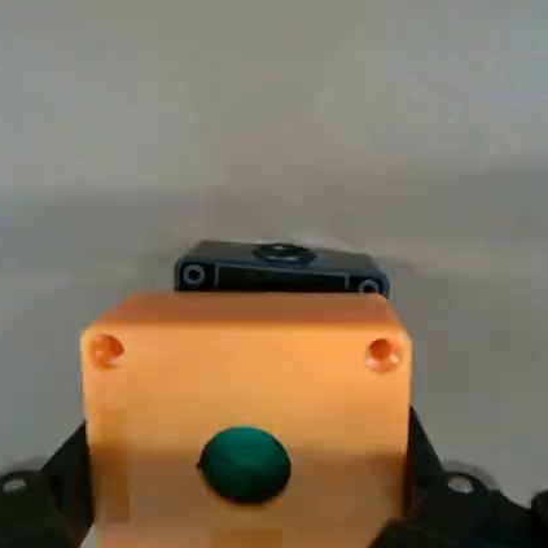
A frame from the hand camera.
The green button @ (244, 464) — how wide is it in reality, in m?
Roughly 0.020 meters
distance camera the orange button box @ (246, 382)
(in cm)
Roughly 11.4 centimeters
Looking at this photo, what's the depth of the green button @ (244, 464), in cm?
Roughly 11.7 centimeters
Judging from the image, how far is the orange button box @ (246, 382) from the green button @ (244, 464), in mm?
Roughly 20 millimeters
